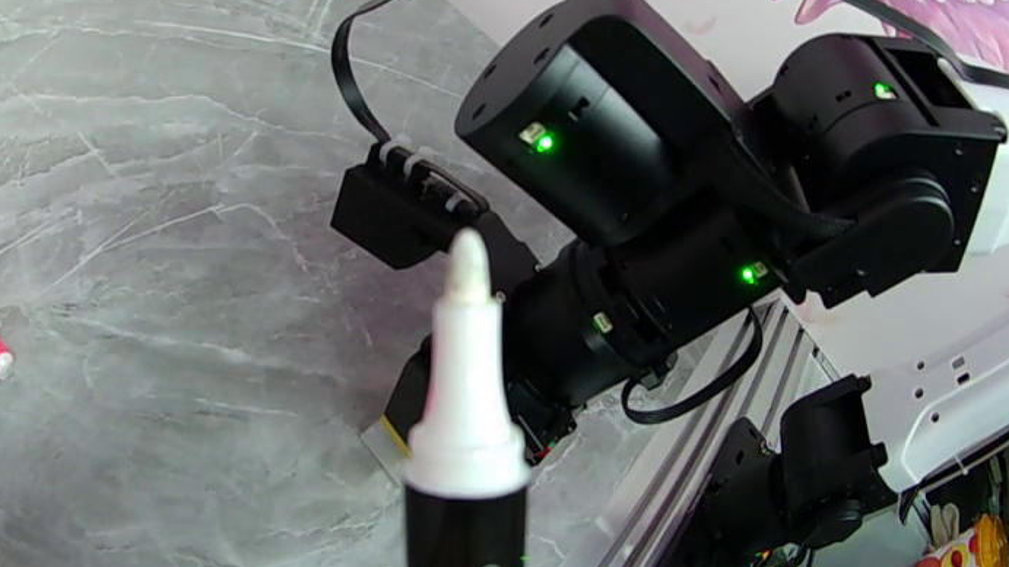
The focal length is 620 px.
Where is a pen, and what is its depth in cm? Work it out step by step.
Pixel: (466, 475)
Edges: (406, 483), (527, 483)
Span in the image = 527 - 406 = 121 px
Physical span ≈ 1.3 cm
Depth = focal length · physical span / span in the image = 620 · 1.3 / 121 = 6.7 cm
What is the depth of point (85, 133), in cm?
32.1
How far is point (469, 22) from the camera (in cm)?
61.6
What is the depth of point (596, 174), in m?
0.173
